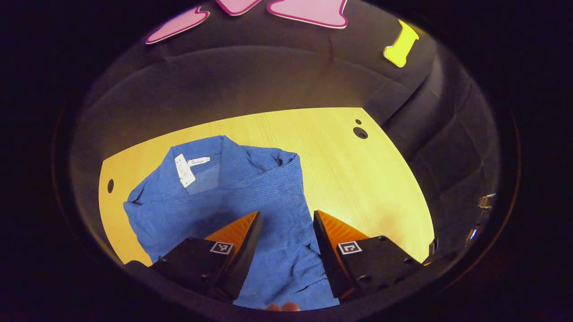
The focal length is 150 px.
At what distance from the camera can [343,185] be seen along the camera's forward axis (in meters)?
0.32

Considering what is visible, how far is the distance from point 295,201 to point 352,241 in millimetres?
185

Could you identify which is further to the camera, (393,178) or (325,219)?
(393,178)

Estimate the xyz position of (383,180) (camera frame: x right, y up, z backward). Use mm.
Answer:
(288, -53, -352)

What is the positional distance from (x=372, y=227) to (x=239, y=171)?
343mm

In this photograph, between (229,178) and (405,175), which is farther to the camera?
(405,175)

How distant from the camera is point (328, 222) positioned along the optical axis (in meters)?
0.11

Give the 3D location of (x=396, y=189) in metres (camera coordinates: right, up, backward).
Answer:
(0.343, -0.090, -0.341)

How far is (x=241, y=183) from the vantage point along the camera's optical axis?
0.26 meters

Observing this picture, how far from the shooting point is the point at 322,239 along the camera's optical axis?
0.10m

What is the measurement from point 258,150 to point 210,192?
14.3 centimetres

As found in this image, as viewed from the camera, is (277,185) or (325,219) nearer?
(325,219)

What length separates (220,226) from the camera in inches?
8.14

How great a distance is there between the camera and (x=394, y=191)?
33.8cm

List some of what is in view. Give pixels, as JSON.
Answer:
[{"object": "blue shirt", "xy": [233, 197]}]

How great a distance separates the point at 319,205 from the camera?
289mm

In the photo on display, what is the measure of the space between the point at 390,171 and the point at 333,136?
23.1cm

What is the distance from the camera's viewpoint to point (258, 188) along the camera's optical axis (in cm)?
26.1
